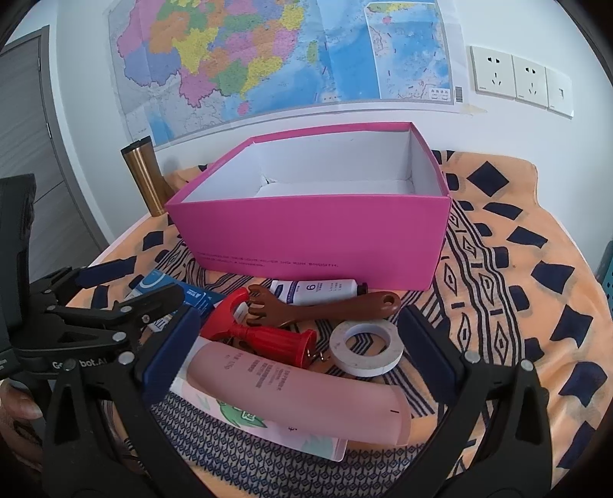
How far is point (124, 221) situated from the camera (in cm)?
98.6

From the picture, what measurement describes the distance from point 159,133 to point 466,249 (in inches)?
29.91

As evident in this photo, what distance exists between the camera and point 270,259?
24.1cm

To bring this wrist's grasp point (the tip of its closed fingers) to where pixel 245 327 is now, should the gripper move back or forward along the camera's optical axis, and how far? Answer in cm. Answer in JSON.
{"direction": "forward", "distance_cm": 5.6}

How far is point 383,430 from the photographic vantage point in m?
0.093

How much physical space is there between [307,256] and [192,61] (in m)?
0.525

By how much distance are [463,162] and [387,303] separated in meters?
0.303

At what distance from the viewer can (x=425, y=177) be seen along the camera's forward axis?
0.242 metres

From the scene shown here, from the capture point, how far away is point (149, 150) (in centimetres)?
44.6

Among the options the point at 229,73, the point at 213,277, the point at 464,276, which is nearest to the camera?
the point at 464,276

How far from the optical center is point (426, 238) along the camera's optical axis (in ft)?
0.546

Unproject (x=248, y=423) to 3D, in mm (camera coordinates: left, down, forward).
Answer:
(32, 123, 120)

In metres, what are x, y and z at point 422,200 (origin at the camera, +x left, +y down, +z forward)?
(-0.088, -0.028, 0.148)

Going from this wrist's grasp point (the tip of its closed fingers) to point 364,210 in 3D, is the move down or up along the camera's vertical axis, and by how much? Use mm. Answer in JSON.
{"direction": "up", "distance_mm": 59}

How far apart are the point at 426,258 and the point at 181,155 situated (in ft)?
2.090

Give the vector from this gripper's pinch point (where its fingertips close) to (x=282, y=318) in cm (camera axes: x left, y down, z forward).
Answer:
(1.4, 3.4, 7.5)

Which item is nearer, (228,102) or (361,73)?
(361,73)

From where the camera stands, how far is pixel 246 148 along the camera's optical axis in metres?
0.396

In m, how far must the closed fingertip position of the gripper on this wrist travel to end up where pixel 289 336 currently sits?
0.053

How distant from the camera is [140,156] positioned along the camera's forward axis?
16.88 inches

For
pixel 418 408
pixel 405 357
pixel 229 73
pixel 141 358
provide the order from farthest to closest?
pixel 229 73, pixel 405 357, pixel 418 408, pixel 141 358

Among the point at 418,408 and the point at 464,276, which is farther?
the point at 464,276

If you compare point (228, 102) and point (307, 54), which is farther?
point (228, 102)

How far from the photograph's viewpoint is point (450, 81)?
10.22 inches

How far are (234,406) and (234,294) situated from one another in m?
0.113

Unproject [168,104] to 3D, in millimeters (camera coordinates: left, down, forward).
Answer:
(345, -362, 483)

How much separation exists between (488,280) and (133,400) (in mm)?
281
